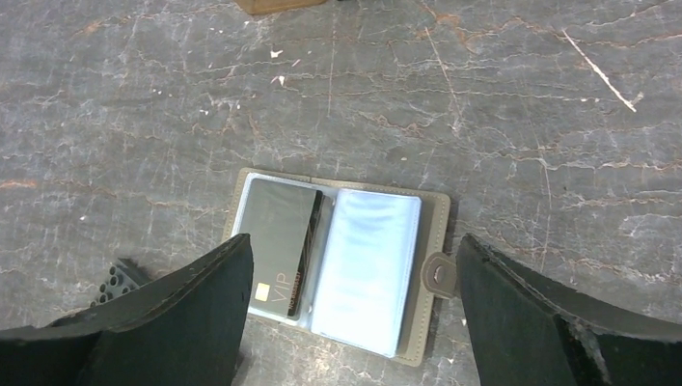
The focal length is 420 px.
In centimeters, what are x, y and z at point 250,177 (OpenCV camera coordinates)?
(-6.4, -1.1, 30.0)

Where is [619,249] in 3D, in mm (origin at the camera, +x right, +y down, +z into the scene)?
(153, 31, 221)

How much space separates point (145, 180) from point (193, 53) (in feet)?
0.391

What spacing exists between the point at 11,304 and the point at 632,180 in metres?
0.508

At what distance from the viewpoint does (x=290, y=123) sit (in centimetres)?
31.9

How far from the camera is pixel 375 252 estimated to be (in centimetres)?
25.3

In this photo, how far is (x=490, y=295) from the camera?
0.358ft

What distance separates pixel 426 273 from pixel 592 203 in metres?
0.103

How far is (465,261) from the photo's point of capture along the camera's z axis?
0.442ft

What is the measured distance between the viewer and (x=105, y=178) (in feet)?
1.252

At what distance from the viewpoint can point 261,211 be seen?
0.292 m

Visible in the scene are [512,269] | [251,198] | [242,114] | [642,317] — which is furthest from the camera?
[242,114]

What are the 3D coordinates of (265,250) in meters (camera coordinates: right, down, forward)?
(-0.051, 0.039, 0.286)

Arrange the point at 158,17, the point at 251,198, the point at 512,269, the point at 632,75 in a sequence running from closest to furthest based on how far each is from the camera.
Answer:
the point at 512,269
the point at 632,75
the point at 251,198
the point at 158,17

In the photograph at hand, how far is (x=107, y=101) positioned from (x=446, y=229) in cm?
33.9

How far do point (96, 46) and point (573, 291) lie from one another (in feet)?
1.567

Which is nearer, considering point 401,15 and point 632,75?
point 632,75

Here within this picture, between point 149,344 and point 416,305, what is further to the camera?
point 416,305

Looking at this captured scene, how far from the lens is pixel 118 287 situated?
32.3cm

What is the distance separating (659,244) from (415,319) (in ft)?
0.459

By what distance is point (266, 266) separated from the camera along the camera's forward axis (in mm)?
283

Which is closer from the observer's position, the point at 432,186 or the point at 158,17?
the point at 432,186

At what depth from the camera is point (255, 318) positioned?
0.970 ft
